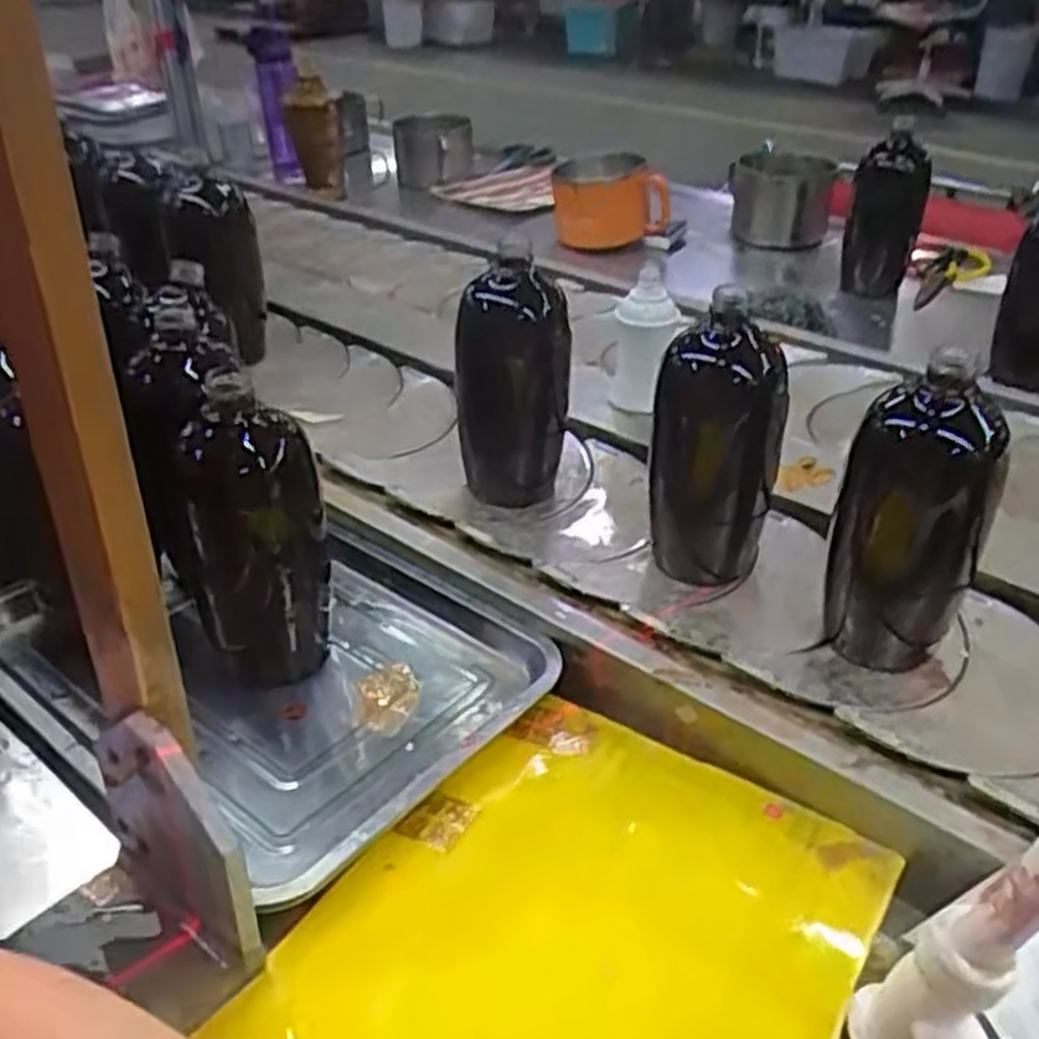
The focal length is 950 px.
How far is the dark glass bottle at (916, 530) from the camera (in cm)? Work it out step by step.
Opposite edges: (962, 351), (857, 666)
Real size: about 20.0 cm
Apparent size = sqrt((962 - 857)^2 + (666 - 351)^2) = 332 px
Distance from the camera = focal length * real size / apparent size = 950 * 20.0 / 332 = 57.2 cm
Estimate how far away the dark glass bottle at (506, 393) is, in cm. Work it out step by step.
Opposite edges: (512, 247), (512, 508)
Real size: about 20.2 cm
Apparent size = 508 - 247 = 261 px
Distance from the camera = focal length * real size / apparent size = 950 * 20.2 / 261 = 73.5 cm
